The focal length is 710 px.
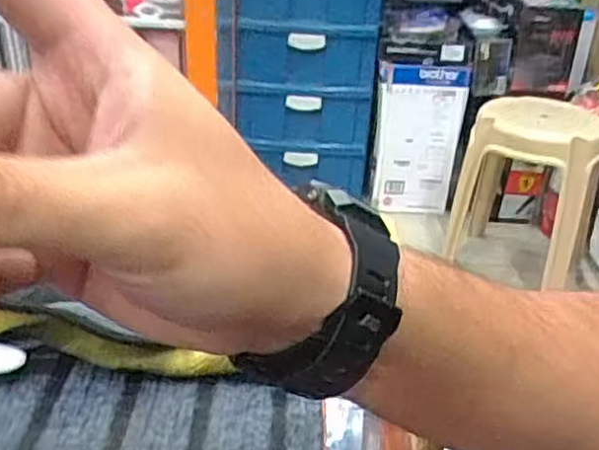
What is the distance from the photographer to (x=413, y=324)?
23.8 centimetres

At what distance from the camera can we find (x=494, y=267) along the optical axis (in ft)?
6.886

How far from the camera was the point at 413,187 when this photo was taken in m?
2.367

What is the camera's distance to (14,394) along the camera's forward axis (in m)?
0.330

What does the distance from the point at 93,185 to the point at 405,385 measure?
13.6 centimetres

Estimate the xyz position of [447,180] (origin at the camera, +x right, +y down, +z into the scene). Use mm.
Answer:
(492, -143, 2378)

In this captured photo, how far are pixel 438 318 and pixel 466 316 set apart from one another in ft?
0.040

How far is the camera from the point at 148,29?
0.920 metres

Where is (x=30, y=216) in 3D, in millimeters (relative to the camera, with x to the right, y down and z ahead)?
(-60, -1, 161)

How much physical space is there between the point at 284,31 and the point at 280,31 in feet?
0.047

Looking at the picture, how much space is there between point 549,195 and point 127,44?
2.227 m

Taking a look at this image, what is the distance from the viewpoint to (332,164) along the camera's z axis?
235.1 centimetres

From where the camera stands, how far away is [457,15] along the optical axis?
87.61 inches

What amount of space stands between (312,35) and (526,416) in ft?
6.501

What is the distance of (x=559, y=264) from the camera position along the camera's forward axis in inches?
78.13

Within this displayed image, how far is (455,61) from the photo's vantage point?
2.157m

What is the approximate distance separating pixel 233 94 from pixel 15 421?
1889mm

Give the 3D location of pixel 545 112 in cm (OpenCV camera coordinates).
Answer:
(65.3, -29.5, 191.3)
